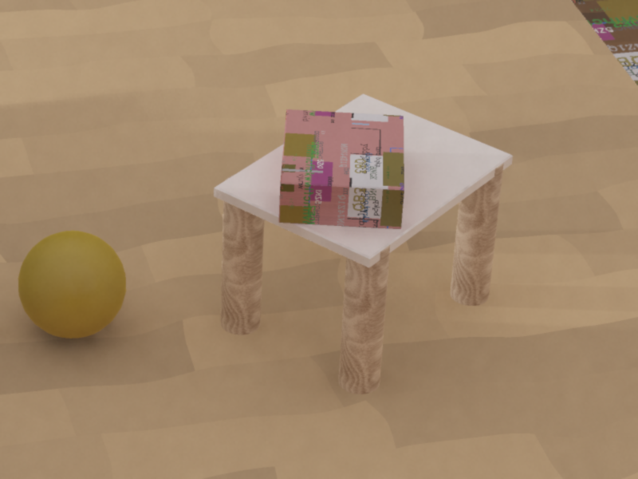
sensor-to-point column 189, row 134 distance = 1.5m
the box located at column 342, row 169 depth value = 1.2m
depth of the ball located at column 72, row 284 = 1.3m
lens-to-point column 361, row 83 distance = 1.6m
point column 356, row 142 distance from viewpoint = 1.3m
